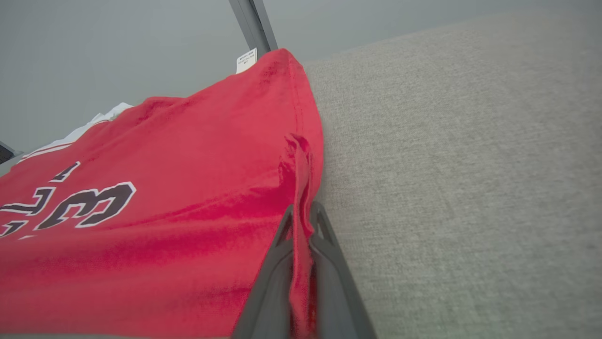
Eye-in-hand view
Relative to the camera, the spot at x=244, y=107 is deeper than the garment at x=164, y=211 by 55 mm.
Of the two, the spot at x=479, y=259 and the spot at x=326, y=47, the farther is the spot at x=326, y=47.
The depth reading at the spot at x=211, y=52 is 530 mm.
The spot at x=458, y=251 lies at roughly 92 mm from the camera.
